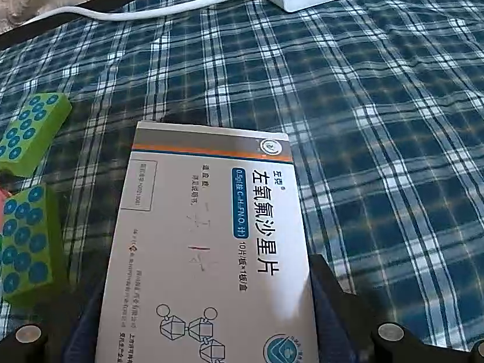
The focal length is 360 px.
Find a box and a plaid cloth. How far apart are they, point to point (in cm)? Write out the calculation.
Box: at (208, 303), depth ~ 9.8 cm
Plaid cloth: at (470, 164), depth ~ 13.9 cm
Offset in the image plane ~ 13.1 cm
Depth offset = 13.9 - 9.8 = 4.1 cm
Straight-line distance = sqrt(offset in the image plane**2 + depth offset**2) = sqrt(13.1**2 + 4.1**2) = 13.7 cm
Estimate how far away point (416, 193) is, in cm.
13.8
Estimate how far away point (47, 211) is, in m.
0.159
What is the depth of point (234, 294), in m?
0.100
